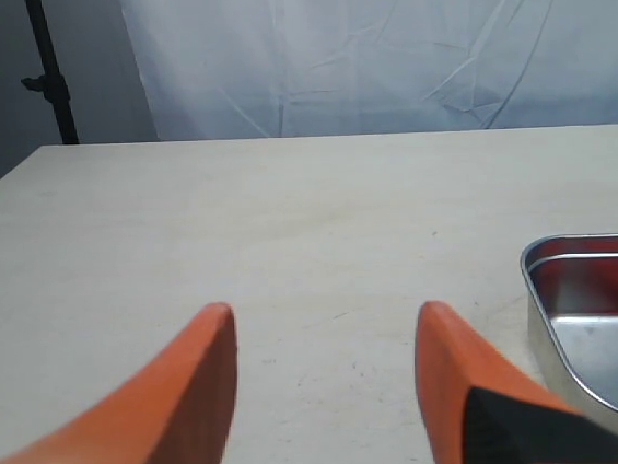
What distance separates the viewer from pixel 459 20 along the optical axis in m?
0.657

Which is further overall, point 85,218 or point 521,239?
point 85,218

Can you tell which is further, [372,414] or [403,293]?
[403,293]

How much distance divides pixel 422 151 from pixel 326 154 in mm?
114

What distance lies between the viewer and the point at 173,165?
25.18 inches

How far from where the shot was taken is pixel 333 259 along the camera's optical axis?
0.464 meters

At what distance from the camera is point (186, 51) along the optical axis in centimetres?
71.8

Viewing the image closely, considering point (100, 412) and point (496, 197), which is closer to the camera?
point (100, 412)

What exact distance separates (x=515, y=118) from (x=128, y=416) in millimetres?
733

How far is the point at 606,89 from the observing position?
27.03 inches

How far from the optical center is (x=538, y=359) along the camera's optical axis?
0.348 meters

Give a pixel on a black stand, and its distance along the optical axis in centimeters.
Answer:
(46, 61), 71.6 centimeters

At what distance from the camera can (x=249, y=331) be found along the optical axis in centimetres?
39.9

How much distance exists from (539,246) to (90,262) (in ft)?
1.208

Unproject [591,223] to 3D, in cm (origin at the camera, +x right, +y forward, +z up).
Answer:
(25.2, 48.1, 0.8)

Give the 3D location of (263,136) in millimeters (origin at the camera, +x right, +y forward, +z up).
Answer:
(-67, 777, 139)

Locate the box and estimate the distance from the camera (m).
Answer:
(539, 265), 0.366 m

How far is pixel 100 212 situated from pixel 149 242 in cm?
8.7

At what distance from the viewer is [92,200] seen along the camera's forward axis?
1.895ft
